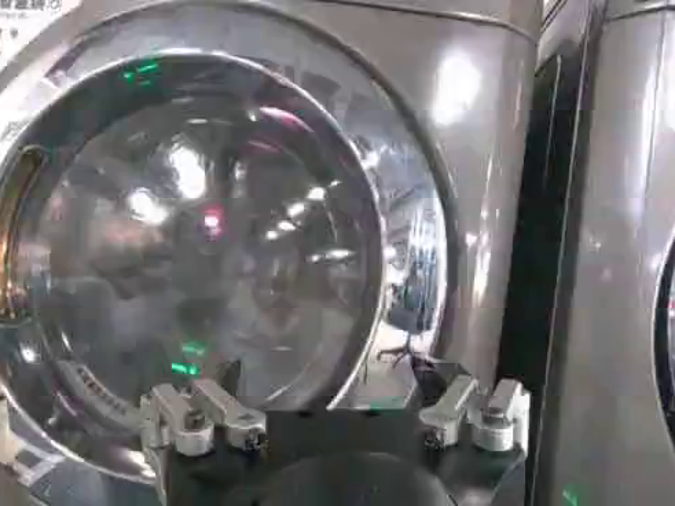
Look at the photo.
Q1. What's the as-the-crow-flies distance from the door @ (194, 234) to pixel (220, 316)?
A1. 10.0 centimetres

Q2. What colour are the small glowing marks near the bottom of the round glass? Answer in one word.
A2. Green

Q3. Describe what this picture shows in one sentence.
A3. A robot gripper is in front of a front-loading laundry machine with a closed round glass door, with part of a similar machine to its right.

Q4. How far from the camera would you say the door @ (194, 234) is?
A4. 51.9 centimetres

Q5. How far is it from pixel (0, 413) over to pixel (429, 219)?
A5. 50.5 centimetres

